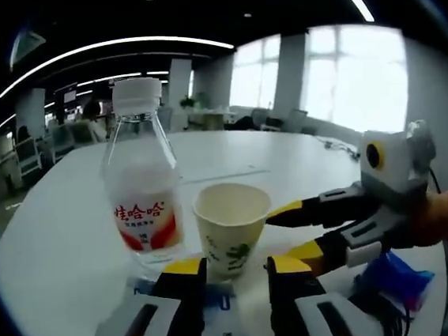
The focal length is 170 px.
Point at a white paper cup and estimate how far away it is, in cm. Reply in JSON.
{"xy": [230, 209], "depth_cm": 17.0}
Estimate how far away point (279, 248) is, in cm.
20.3
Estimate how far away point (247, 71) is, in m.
3.305
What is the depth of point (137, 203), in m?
0.087
